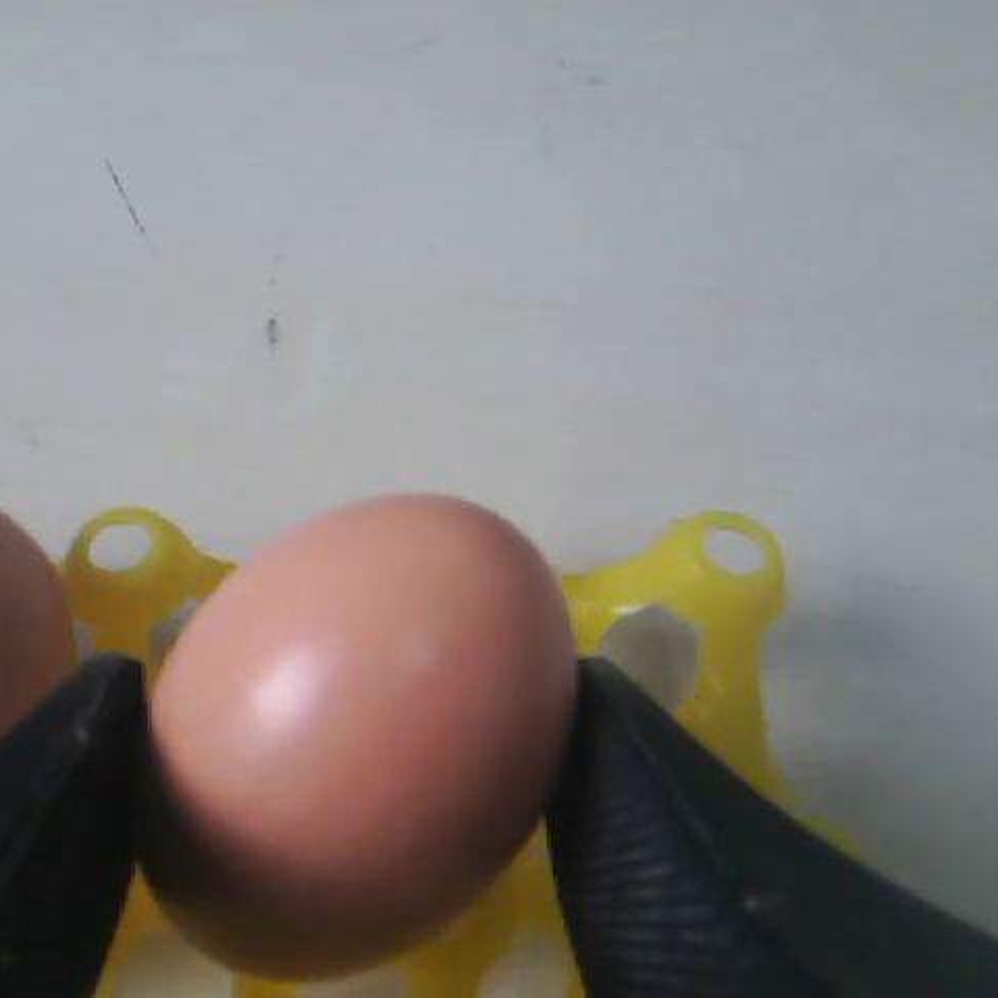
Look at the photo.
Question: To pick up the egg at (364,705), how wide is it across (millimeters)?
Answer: 52 millimeters

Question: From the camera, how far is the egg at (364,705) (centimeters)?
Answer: 9.4 centimeters

